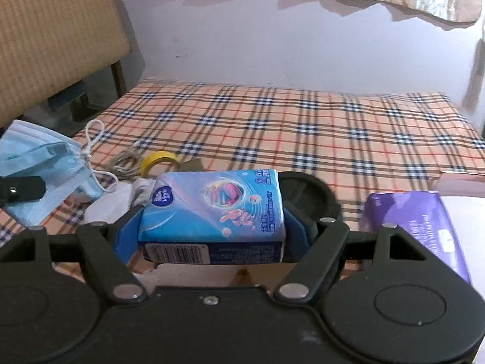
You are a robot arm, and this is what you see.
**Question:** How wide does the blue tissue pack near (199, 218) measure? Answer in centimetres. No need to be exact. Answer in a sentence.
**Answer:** Edge to edge, the blue tissue pack near (199, 218) spans 6 centimetres.

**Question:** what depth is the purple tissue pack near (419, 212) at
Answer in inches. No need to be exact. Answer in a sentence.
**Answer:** From where the picture was taken, the purple tissue pack near (419, 212) is about 9 inches away.

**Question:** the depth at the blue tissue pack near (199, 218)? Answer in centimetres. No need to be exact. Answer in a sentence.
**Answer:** Seen from the camera, the blue tissue pack near (199, 218) lies at a depth of 12 centimetres.

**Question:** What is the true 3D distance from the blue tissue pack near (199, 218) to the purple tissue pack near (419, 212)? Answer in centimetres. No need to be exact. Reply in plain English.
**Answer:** Straight-line distance, the blue tissue pack near (199, 218) to the purple tissue pack near (419, 212): 24 centimetres.

